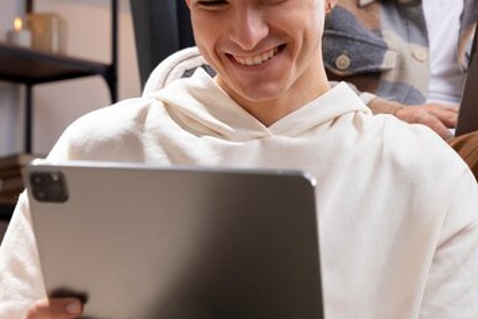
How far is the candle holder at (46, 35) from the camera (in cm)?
345.5
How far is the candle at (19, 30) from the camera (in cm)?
335.7
